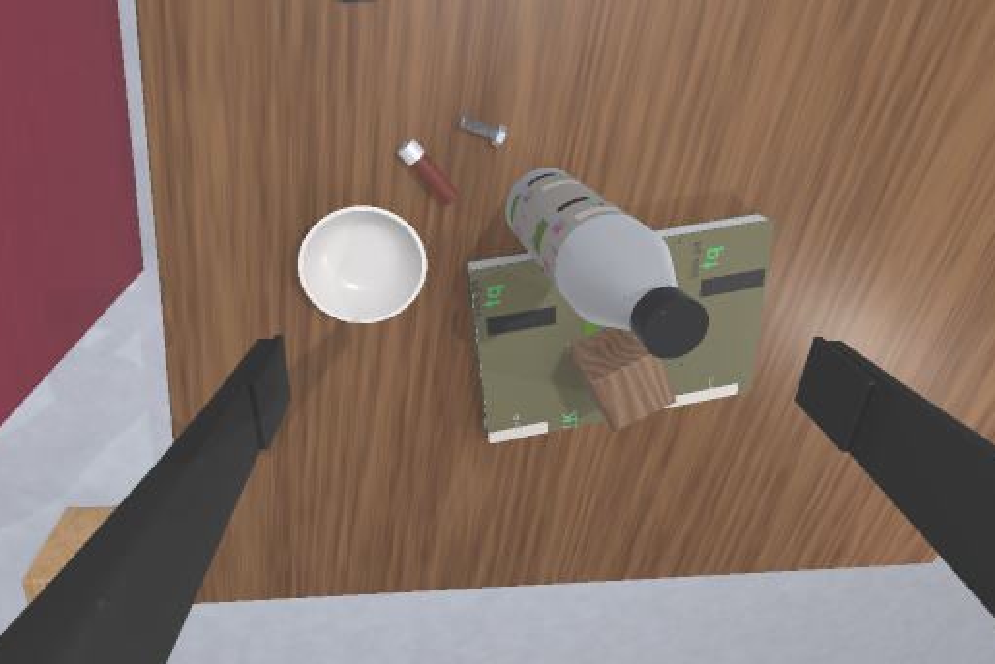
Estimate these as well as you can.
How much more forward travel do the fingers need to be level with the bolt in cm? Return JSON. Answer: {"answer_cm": 28.3}
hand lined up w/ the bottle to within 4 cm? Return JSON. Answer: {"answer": false}
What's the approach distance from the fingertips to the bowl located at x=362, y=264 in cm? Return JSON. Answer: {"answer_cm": 27.4}
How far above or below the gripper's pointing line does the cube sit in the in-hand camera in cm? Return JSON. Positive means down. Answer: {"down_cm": 16.3}
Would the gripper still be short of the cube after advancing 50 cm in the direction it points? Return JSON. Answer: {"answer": false}
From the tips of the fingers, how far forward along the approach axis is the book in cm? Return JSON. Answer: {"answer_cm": 28.1}
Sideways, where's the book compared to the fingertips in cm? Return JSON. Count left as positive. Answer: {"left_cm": -5.4}
